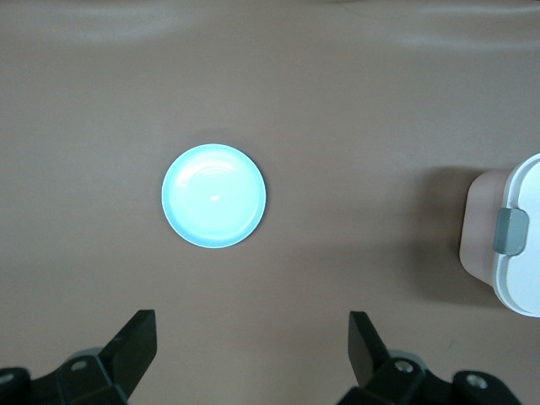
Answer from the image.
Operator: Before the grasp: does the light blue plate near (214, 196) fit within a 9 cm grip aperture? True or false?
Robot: False
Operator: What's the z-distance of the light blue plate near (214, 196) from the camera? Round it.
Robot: About 59 cm
